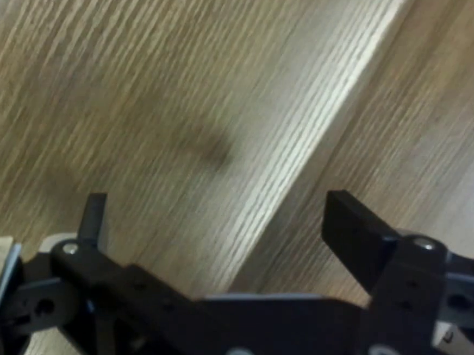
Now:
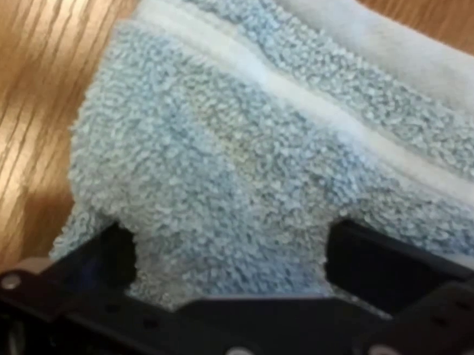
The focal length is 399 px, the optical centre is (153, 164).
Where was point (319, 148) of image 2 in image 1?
out of view
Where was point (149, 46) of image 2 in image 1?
out of view
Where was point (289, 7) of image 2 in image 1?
out of view
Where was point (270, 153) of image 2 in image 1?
out of view
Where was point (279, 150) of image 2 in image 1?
out of view
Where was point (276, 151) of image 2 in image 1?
out of view
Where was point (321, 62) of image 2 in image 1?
out of view
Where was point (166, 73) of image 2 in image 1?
out of view
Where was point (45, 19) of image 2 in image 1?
out of view
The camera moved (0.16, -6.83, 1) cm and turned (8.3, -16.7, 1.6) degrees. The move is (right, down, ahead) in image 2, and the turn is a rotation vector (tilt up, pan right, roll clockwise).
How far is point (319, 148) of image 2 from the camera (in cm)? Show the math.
Match in image 1: out of view, so can't triangulate
Depth ≈ 12.7 cm
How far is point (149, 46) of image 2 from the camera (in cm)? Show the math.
Match in image 1: out of view, so can't triangulate
Depth ≈ 12.9 cm
